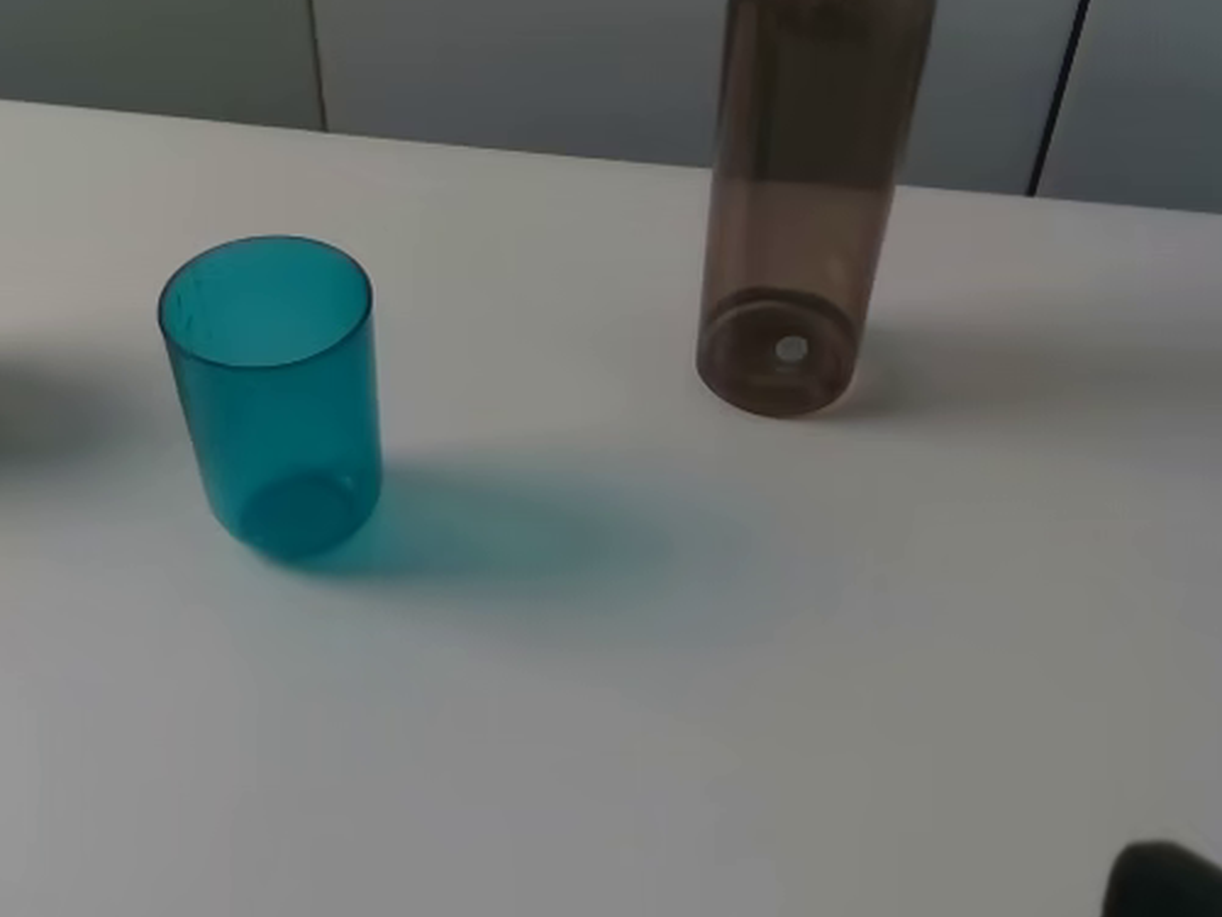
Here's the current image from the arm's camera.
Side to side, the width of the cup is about 6.6 cm.
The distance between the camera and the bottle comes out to 50.7 cm.
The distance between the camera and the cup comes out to 48.0 cm.
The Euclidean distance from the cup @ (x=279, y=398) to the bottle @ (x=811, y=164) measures 19.7 cm.
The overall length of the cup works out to 11.3 cm.
